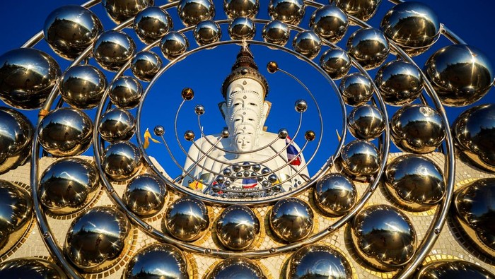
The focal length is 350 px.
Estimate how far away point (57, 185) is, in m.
1.443
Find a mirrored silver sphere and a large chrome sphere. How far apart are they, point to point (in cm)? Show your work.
Mirrored silver sphere: pixel (383, 237), depth ≈ 135.1 cm
Large chrome sphere: pixel (459, 74), depth ≈ 157.5 cm
Offset across the image ≈ 79.6 cm
Depth offset = 157.5 − 135.1 = 22.4 cm
Distance = √(offset across the image² + depth offset²) = √(79.6² + 22.4²) = 82.7 cm
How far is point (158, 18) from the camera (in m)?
1.903
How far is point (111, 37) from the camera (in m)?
1.787
